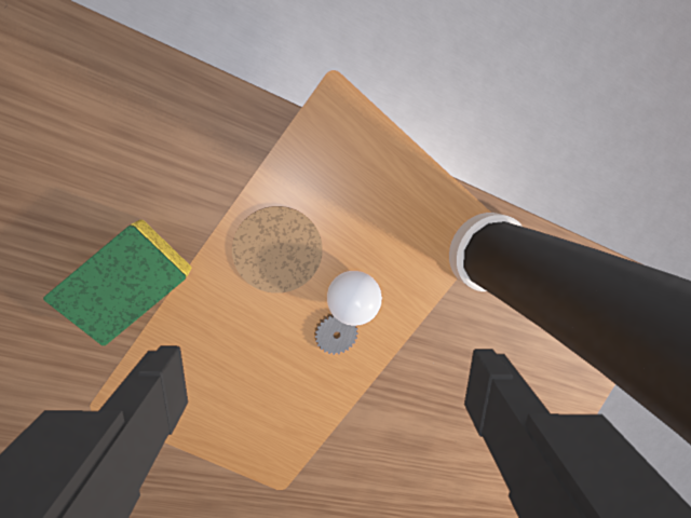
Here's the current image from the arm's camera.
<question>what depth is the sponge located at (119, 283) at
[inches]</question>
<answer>12.6 inches.</answer>
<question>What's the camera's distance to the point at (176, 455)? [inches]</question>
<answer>16.6 inches.</answer>
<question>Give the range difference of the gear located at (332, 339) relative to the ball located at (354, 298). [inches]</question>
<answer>Roughly 2.3 inches farther from the camera.</answer>
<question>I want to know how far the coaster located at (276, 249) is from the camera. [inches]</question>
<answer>Close to 14.8 inches.</answer>
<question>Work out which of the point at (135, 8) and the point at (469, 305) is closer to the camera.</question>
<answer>It's the point at (469, 305).</answer>
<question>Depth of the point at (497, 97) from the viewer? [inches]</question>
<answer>Close to 49.6 inches.</answer>
